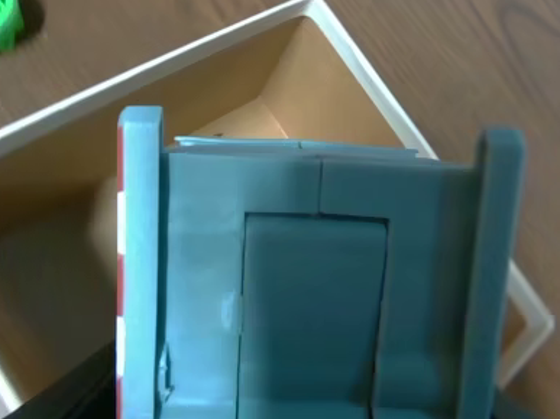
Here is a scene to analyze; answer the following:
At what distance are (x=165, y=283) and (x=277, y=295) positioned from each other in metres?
0.016

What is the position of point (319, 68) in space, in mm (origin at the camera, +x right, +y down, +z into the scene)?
(20, -71, 234)

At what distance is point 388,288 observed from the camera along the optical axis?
0.068 m

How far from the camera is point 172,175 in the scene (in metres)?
0.065

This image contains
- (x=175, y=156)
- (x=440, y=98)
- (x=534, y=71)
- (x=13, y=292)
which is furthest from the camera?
(x=534, y=71)

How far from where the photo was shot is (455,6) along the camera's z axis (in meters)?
0.375

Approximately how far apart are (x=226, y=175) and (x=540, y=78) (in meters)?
0.400

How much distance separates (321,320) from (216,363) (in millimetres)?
17

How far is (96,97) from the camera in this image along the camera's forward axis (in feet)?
0.591

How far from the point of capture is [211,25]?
30.7cm

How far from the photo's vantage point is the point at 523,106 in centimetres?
37.0

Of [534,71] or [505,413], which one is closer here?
[505,413]

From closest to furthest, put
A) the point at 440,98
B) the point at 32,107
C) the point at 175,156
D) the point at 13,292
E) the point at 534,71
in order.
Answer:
the point at 175,156 → the point at 13,292 → the point at 32,107 → the point at 440,98 → the point at 534,71

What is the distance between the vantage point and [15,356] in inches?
7.12

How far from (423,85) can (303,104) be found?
12.6 centimetres

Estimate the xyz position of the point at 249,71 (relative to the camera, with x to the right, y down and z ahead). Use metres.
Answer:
(-0.016, -0.073, 0.246)

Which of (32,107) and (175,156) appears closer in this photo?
(175,156)

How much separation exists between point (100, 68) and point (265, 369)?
0.841 feet

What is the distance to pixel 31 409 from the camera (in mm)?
68

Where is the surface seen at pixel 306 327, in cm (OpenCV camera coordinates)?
(0.4, 1.7, 6.9)

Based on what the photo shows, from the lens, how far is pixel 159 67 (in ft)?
0.616

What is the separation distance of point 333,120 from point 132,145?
19.7 centimetres

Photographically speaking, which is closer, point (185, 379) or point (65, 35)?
point (185, 379)
